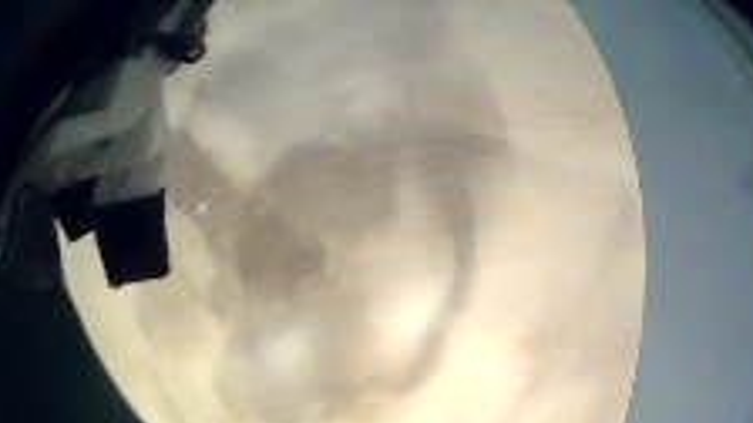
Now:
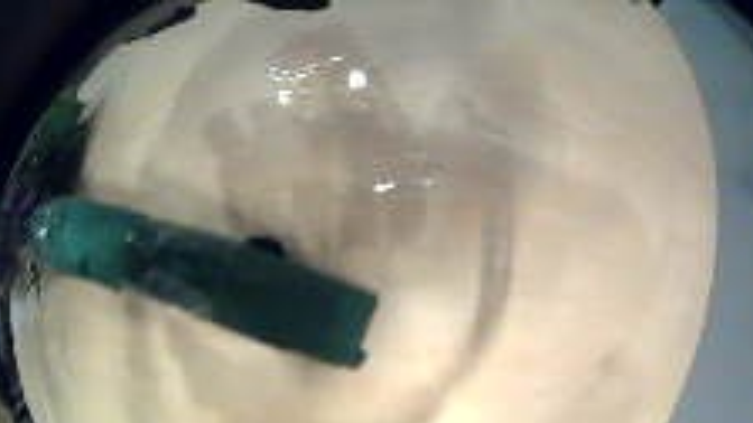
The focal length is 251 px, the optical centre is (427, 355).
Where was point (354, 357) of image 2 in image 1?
moved
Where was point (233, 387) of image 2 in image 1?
out of view
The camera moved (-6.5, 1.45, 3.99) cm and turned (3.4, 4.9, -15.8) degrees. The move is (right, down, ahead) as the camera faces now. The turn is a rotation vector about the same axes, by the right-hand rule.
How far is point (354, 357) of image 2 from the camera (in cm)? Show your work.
Match in image 1: it moved, so can't triangulate
Depth ≈ 11.1 cm
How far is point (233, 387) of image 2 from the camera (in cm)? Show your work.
Match in image 1: out of view, so can't triangulate
Depth ≈ 12.6 cm
